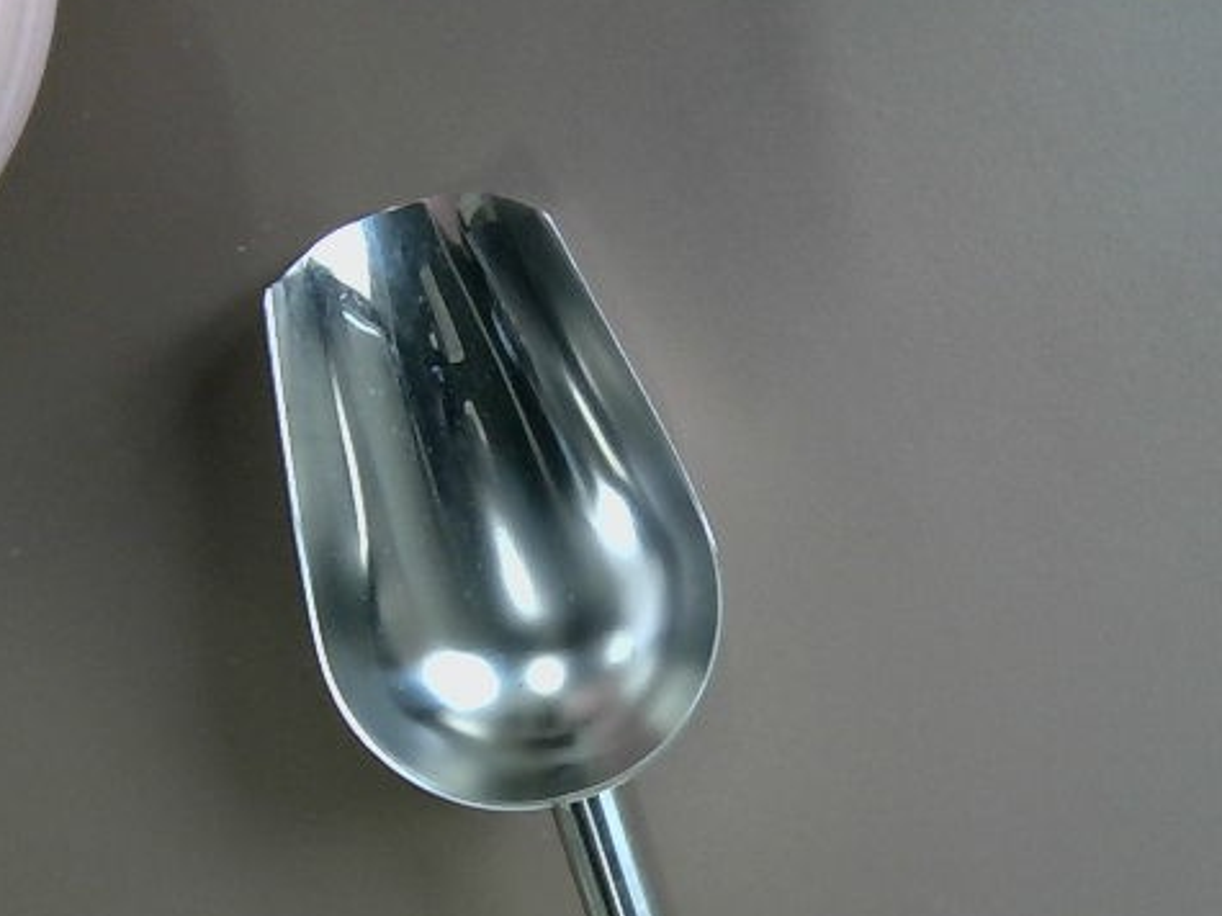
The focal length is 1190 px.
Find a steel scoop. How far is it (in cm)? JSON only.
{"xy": [505, 605], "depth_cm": 29.9}
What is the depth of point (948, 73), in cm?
29.2
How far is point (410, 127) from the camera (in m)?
0.287
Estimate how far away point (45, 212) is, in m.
0.286
